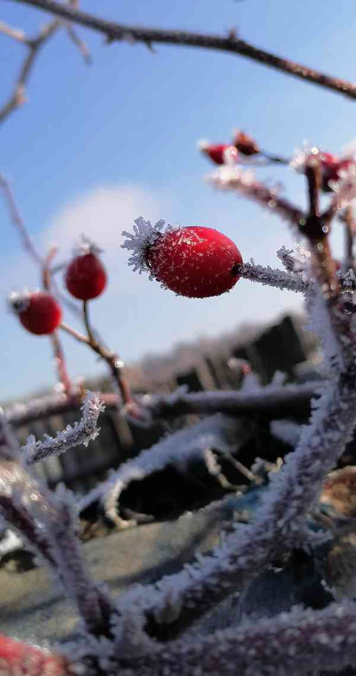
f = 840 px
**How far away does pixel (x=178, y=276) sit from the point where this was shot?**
13.8 cm from the camera.

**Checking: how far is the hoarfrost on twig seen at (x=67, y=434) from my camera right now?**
About 13.5 cm from the camera.

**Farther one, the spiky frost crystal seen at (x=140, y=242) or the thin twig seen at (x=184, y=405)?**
The thin twig is deeper.

